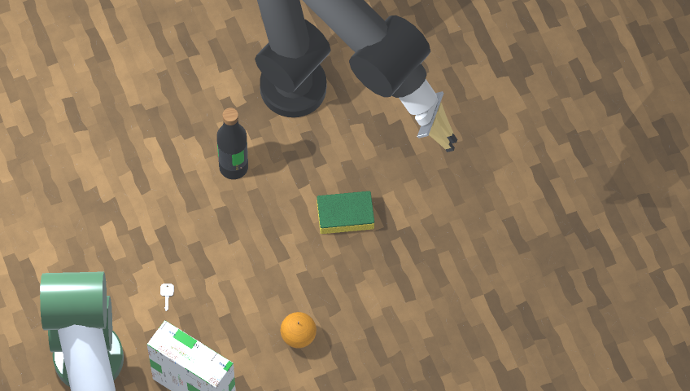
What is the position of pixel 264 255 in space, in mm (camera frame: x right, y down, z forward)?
(-163, 120, 4537)

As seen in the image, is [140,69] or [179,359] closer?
[179,359]

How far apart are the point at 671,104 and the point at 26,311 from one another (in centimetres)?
139.6

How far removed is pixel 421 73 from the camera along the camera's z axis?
4246mm

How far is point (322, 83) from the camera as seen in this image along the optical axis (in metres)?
4.67

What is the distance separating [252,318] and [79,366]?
0.46 metres

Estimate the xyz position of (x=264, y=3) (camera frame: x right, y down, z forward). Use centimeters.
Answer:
(-15.5, -37.1, 436.5)

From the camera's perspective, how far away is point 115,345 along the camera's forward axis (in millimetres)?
4412

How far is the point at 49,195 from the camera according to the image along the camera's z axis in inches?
180.57

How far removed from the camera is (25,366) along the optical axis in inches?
174.29

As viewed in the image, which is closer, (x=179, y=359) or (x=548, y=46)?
(x=179, y=359)

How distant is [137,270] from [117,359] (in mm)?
210

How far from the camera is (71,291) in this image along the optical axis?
4.10 m

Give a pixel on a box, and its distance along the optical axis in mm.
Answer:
(187,362), 4236 mm

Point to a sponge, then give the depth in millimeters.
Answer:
(345, 212), 4543 millimeters

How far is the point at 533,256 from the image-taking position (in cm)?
454.6

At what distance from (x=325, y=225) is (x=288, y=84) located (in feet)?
0.96

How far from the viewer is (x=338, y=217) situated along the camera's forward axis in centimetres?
453.8
